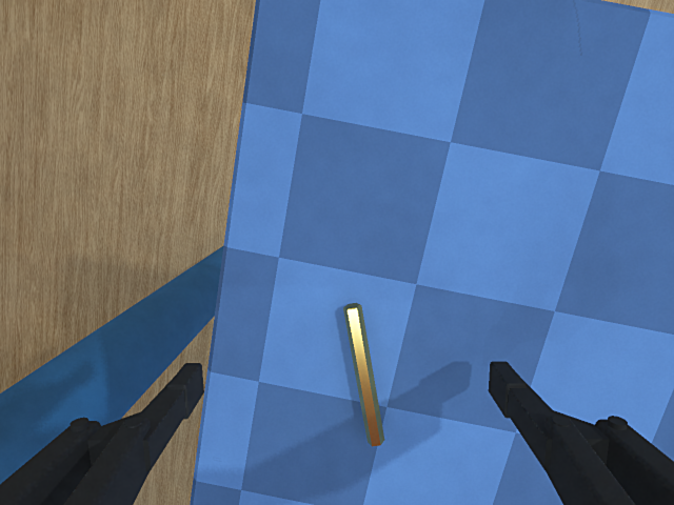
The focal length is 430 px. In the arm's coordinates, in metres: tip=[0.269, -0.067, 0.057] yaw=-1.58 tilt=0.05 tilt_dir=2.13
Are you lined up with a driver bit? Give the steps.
Driver bit: at (363, 374)
Where the gripper would land: (346, 358)
Error right in the picture ≈ 0.007 m
Error up in the picture ≈ -0.003 m
Picture right, in the arm's axes = (cos(yaw), sin(yaw)) = (cos(-1.58), sin(-1.58)) = (-0.009, -1.000)
Picture up, in the arm's axes = (-sin(yaw), cos(yaw)) = (1.000, -0.009)
Move = error right × picture right + error up × picture up = 0.007 × (-0.009, -1.000) + (-0.003) × (1.000, -0.009) = (-0.003, -0.007) m
Target = tip + move = (0.269, -0.067) + (-0.003, -0.007) = (0.266, -0.074) m
Length of the move = √((-0.003)² + (-0.007)²) = 0.008 m
Lined up (within 0.02 m)? 0.008 < 0.02, so yes
